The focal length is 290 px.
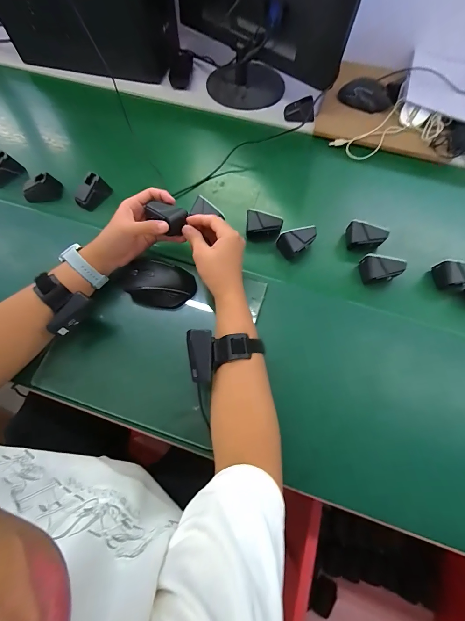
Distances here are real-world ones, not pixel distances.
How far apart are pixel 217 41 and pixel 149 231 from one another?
1.974ft

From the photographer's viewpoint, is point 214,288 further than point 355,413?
No

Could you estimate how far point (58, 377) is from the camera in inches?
18.83

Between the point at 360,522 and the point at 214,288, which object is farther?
the point at 360,522

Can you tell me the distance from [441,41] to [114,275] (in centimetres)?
91.0

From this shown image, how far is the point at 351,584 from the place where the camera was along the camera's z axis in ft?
2.242

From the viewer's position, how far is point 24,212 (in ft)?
1.958

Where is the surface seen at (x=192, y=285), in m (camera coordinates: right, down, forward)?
(-0.069, -0.042, 0.497)

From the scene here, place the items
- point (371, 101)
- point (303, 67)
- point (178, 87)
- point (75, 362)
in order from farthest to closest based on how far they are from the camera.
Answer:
point (178, 87) > point (371, 101) > point (303, 67) > point (75, 362)

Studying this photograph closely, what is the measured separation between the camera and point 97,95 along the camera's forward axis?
0.777 metres

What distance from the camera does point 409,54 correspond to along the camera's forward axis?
707mm

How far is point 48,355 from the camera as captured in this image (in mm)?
474

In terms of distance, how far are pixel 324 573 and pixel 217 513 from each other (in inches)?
25.93

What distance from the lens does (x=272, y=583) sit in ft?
0.776

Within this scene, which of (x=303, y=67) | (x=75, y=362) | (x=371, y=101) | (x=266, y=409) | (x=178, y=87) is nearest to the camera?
(x=266, y=409)

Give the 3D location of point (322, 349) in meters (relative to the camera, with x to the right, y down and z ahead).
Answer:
(0.206, 0.089, 0.661)

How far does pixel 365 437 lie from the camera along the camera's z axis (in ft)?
1.927

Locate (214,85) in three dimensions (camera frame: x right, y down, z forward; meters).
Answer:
(-0.045, -0.562, 0.724)

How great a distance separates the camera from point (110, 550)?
0.276 m

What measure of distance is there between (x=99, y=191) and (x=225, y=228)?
0.312m

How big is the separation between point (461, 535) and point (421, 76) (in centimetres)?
90.1

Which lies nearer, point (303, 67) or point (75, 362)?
point (75, 362)

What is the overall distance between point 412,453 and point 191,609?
1.666ft
